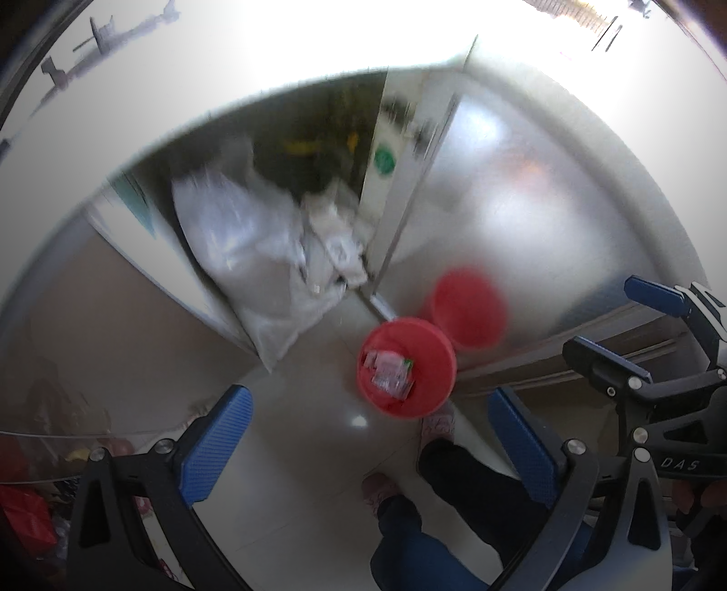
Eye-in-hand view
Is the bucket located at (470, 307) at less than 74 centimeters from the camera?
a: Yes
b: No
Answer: a
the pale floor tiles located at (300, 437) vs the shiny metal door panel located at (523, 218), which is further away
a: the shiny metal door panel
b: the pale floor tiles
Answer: b
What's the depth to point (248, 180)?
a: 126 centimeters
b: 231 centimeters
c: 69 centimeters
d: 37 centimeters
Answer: d
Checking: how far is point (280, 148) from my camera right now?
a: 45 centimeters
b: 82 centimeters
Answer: a
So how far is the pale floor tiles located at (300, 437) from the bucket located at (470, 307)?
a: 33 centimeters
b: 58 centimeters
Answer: b
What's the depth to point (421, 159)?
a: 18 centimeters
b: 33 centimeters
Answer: b
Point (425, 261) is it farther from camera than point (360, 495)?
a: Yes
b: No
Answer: b
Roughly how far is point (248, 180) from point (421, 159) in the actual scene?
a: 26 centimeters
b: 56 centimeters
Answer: a
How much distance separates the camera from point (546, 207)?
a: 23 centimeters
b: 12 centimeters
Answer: a
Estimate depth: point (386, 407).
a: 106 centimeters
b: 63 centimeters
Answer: b
